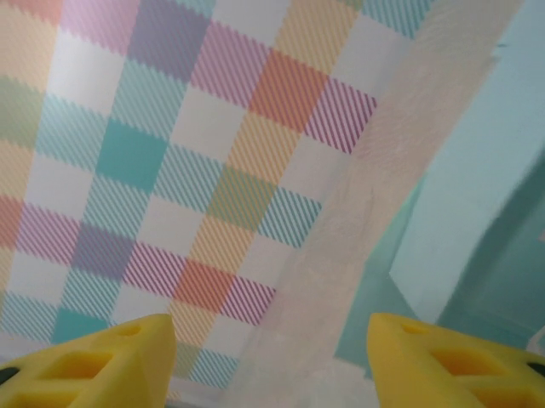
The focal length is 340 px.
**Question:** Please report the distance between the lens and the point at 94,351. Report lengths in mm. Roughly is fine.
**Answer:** Its depth is about 71 mm.

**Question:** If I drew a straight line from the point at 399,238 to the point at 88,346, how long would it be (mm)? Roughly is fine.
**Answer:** It comes to 106 mm.

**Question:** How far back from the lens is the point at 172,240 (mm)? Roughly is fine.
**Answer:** Close to 546 mm.

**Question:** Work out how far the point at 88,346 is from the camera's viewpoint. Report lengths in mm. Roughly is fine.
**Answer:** 72 mm, roughly.

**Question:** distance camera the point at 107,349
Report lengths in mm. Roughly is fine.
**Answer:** The point at 107,349 sits about 71 mm away.

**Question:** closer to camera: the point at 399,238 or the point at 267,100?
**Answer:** The point at 399,238.

